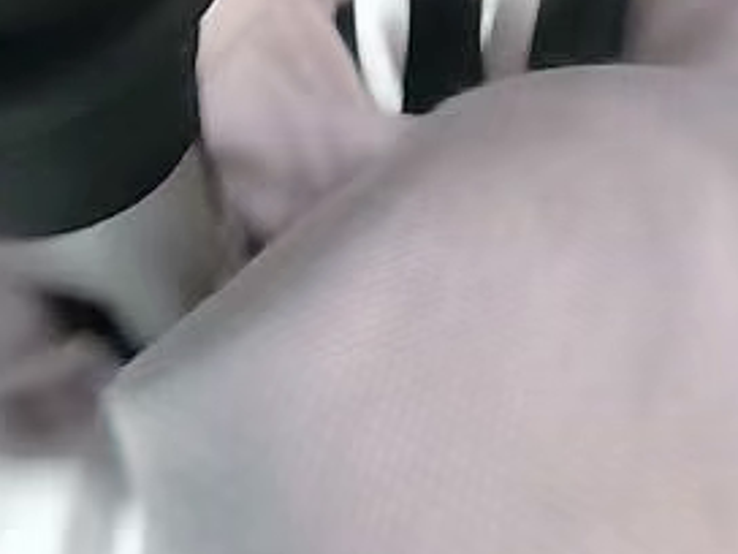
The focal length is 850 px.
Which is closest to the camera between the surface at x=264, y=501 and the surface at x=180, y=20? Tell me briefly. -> The surface at x=180, y=20, by the look of it.
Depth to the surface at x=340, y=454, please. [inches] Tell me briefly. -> Somewhere near 3.6 inches.
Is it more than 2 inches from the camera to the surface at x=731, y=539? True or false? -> True
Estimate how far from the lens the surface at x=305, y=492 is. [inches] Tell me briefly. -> About 3.6 inches.
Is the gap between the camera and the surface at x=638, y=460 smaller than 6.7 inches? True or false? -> True
